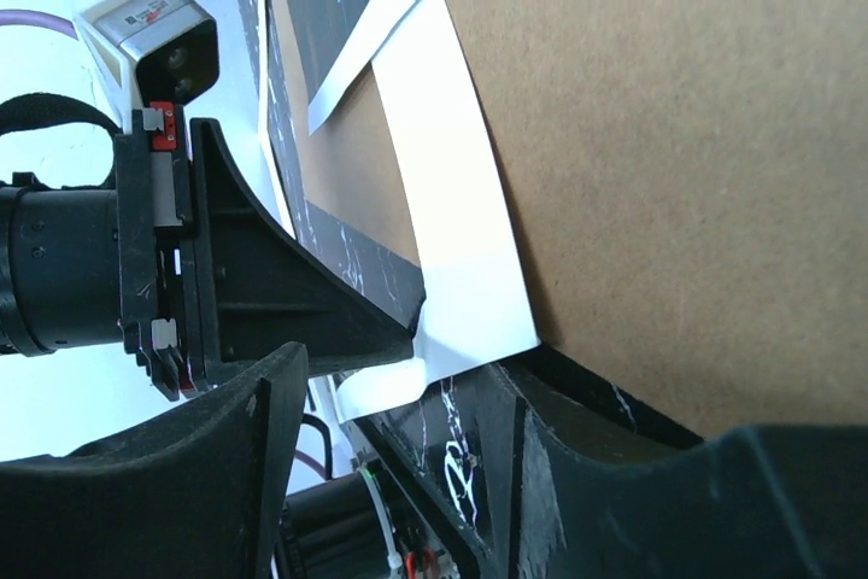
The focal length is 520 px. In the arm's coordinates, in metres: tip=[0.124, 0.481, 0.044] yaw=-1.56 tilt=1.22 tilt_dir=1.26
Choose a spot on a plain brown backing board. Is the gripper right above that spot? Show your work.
Plain brown backing board: pixel (707, 126)
Spot straight below the gripper: (469, 336)
Error right in the picture ≈ 0.059 m
Error up in the picture ≈ 0.076 m
Picture right, in the arm's axes = (cos(yaw), sin(yaw)) = (cos(-1.56), sin(-1.56)) = (0.011, -1.000)
Picture up, in the arm's axes = (-sin(yaw), cos(yaw)) = (1.000, 0.011)
Move = error right × picture right + error up × picture up = 0.059 × (0.011, -1.000) + 0.076 × (1.000, 0.011) = (0.077, -0.058) m
Goal = tip + move = (0.124, 0.481) + (0.077, -0.058) = (0.201, 0.423) m
Distance to move = √(0.077² + (-0.058)²) = 0.096 m
Lined up (within 0.02 m)? 0.096 ≥ 0.02, so no
